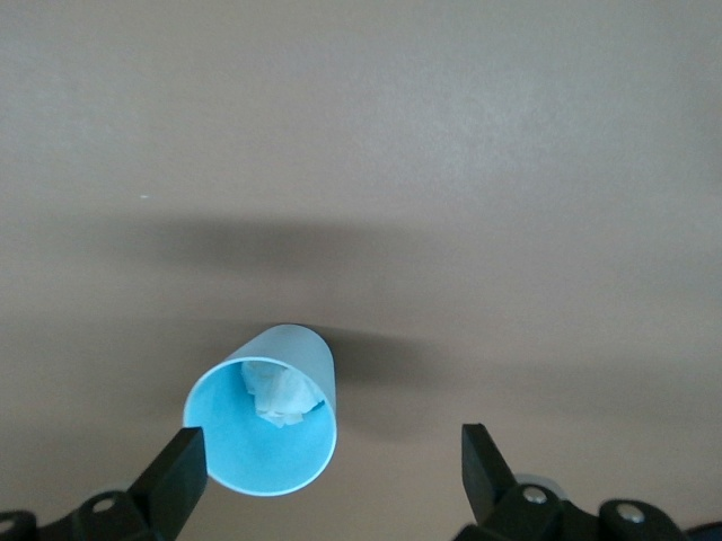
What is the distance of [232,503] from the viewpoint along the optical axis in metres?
0.318

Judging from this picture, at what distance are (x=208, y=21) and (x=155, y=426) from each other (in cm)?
26.6

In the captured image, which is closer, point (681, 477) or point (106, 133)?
point (106, 133)

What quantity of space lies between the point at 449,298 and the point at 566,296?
7.3 centimetres

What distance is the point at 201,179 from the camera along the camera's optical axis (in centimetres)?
26.7

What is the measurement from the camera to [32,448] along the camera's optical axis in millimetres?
315

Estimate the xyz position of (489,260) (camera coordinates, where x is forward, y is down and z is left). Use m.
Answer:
(0.270, -0.007, -0.078)

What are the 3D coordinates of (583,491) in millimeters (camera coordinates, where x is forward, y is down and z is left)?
(304, 154, -154)

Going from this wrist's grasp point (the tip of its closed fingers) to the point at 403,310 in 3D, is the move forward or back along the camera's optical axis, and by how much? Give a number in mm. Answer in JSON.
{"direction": "forward", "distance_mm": 116}

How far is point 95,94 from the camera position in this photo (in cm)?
25.9

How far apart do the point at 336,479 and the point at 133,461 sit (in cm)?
14.8

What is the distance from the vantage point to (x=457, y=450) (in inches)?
11.83

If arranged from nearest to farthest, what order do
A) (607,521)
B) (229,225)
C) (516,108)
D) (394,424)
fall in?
(607,521), (516,108), (229,225), (394,424)

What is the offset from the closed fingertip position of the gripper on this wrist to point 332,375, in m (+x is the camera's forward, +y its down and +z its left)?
(0.088, 0.000, 0.007)

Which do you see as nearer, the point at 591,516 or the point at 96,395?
the point at 591,516

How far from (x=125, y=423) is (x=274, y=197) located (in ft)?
0.639

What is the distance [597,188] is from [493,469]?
0.203m

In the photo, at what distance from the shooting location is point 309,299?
28.1 centimetres

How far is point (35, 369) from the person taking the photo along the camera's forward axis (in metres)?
0.301

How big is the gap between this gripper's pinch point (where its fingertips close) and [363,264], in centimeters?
12.8

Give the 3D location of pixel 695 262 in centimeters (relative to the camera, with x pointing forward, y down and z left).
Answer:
(26.5, -0.6, -20.3)

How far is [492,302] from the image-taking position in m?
0.276

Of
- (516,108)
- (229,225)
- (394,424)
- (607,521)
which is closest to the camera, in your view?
(607,521)

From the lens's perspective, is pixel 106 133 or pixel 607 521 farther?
pixel 106 133

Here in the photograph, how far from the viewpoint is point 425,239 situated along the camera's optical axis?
269mm

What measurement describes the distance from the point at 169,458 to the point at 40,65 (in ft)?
0.846

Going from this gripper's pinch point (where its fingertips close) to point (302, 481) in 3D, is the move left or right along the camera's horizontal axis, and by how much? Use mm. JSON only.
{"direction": "left", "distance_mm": 20}
